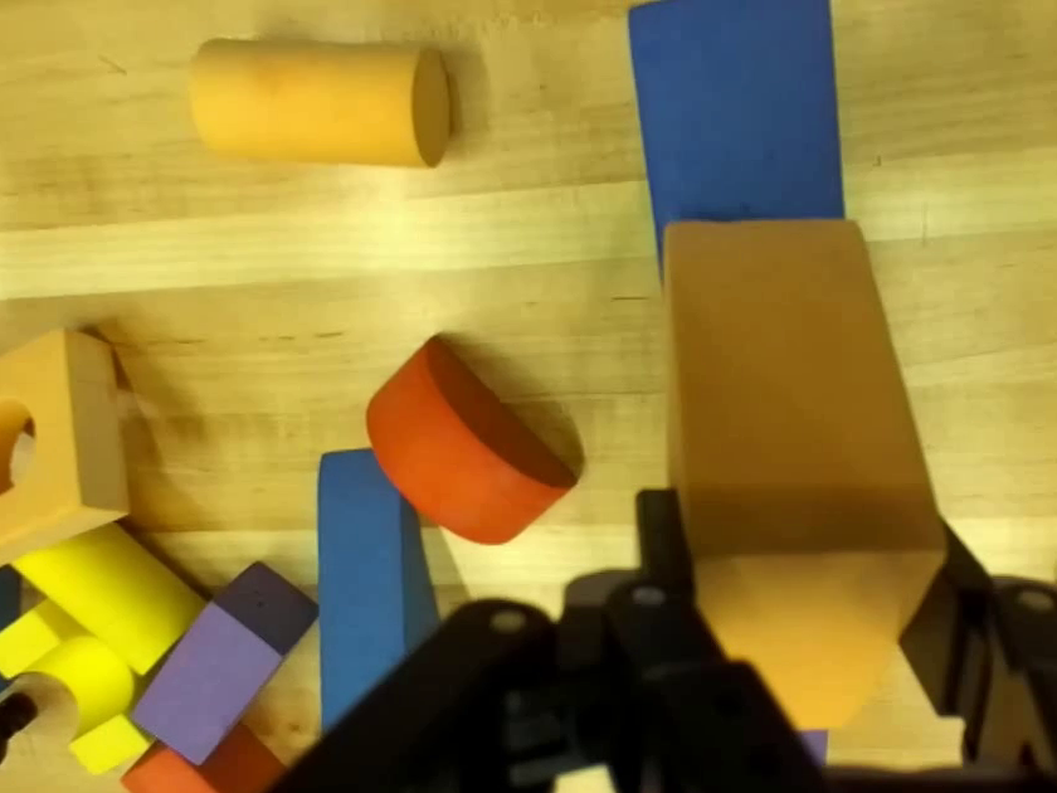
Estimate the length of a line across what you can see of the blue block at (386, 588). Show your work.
True size ≈ 4.3 cm
Endpoints: (319, 590), (431, 587)
Apparent size = sqrt((431 - 319)^2 + (590 - 587)^2) = 112 px
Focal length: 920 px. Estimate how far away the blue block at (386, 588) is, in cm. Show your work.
Distance = focal length * true size / apparent size = 920 * 4.3 / 112 = 35.3 cm
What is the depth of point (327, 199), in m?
0.340
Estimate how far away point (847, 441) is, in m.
0.148
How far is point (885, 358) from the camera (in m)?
0.156
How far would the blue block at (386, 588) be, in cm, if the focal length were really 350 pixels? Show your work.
Distance = focal length * true size / apparent size = 350 * 4.3 / 112 = 13.4 cm
